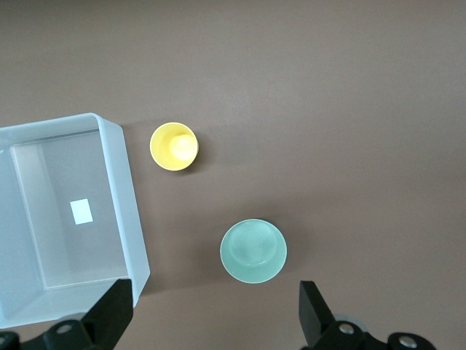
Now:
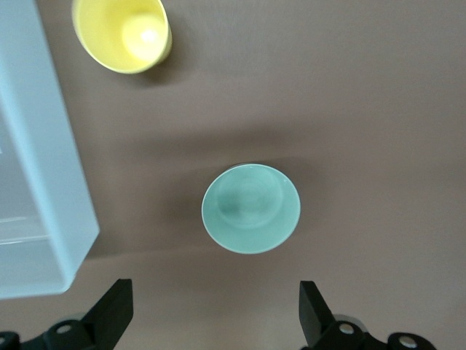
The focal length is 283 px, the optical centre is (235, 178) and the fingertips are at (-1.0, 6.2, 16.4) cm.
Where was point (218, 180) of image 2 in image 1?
[231, 232]
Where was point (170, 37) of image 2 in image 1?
[198, 146]
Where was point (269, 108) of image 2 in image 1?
[261, 182]
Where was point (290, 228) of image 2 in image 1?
[281, 262]
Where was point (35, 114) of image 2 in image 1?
[122, 193]
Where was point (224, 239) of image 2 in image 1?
[237, 274]
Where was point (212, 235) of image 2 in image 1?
[228, 271]
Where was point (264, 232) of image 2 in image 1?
[265, 268]
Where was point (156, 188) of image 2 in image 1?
[190, 240]
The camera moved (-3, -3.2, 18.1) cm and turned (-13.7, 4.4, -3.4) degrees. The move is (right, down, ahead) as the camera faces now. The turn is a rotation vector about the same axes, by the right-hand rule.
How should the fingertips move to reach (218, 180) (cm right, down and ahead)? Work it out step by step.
Match in image 1: (231, 232)
Lens distortion: small
Without the rotation = (231, 232) rotated by (13.7, -4.4, 3.4) degrees = (208, 163)
Parallax in y = 163 − 180 = -17 px
Pixels from centre = 163 − 178 = -15 px
Depth = (focal length × move down − pixels from centre × move ahead) / parallax = (283 × (-3.2) − (-15) × 18.1) / (-17) = (-905.6 − (-271.5)) / (-17) = -634.1 / (-17) = 37.3 cm
Right of the camera = (x − centre x) × depth / focal length = (218 − 235) × 37.3 / 283 = -2.2 cm
Down from the camera = (y − centre y) × depth / focal length = (180 − 178) × 37.3 / 283 = 0.3 cm
Offset = (right, down, depth) − fingertips = (-2.2, 0.3, 37.3) − (-1.0, 6.2, 16.4) = (-1.2, -5.9, 20.9) cm
Would closing now pinch that exact spot? no
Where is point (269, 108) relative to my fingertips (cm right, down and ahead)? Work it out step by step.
Match in image 1: (261, 182)
Lens distortion: small
Without the rotation = (261, 182) rotated by (13.7, -4.4, 3.4) degrees = (241, 114)
Parallax in x = 241 − 269 = -28 px
Pixels from centre = 241 − 235 = 6 px
Depth = (focal length × move right − pixels from centre × move ahead) / parallax = (283 × (-3) − 6 × 18.1) / (-28) = (-849 − 108.6) / (-28) = -957.6 / (-28) = 34.2 cm
Right of the camera = (x − centre x) × depth / focal length = (269 − 235) × 34.2 / 283 = 4.1 cm
Down from the camera = (y − centre y) × depth / focal length = (108 − 178) × 34.2 / 283 = -8.5 cm
Offset = (right, down, depth) − fingertips = (4.1, -8.5, 34.2) − (-1.0, 6.2, 16.4) = (5.1, -14.7, 17.8) cm
Would closing now pinch that exact spot? no
